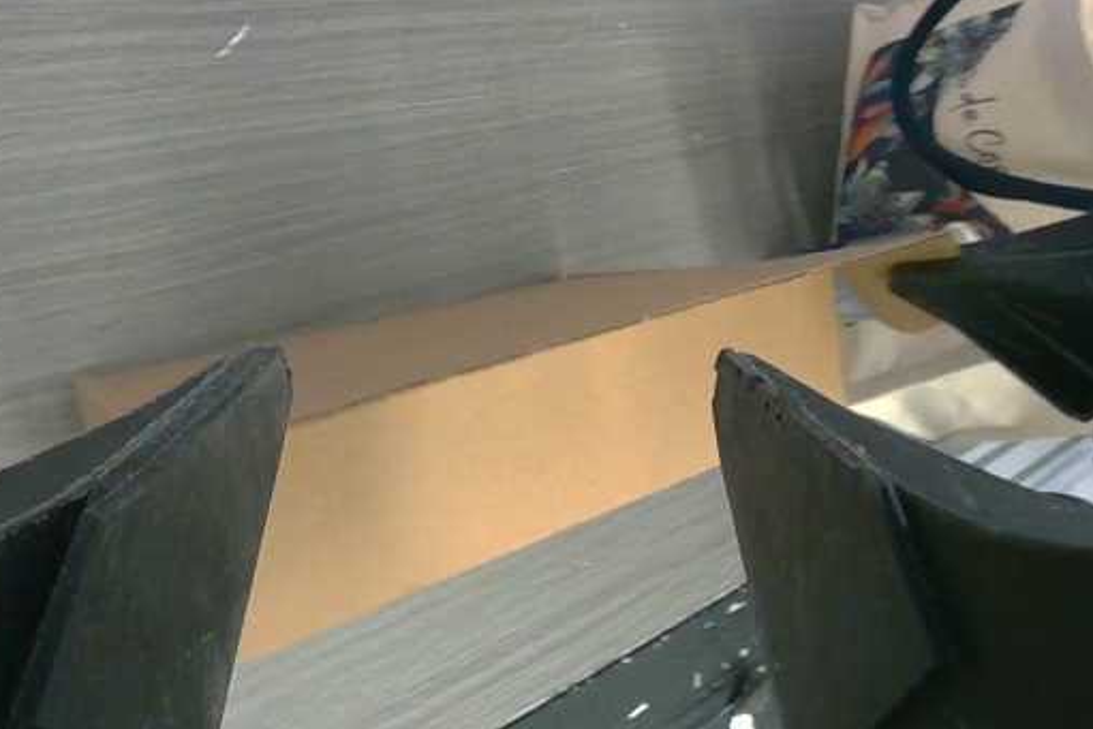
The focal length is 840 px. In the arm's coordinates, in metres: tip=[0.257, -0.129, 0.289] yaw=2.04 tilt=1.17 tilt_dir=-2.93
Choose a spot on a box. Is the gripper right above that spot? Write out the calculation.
Box: pixel (465, 432)
Where the gripper would land: (323, 389)
Offset right in the picture ≈ 0.042 m
Offset up in the picture ≈ -0.011 m
Picture right, in the arm's axes = (cos(yaw), sin(yaw)) = (cos(2.04), sin(2.04)) = (-0.452, 0.892)
Picture up, in the arm's axes = (-sin(yaw), cos(yaw)) = (-0.892, -0.452)
Move = offset right · picture right + offset up · picture up = 0.042 · (-0.452, 0.892) + (-0.011) · (-0.892, -0.452) = (-0.009, 0.042) m
Goal = tip + move = (0.257, -0.129) + (-0.009, 0.042) = (0.248, -0.087) m
Length of the move = √((-0.009)² + 0.042²) = 0.043 m
Lined up (within 0.02 m)? 0.043 ≥ 0.02, so no
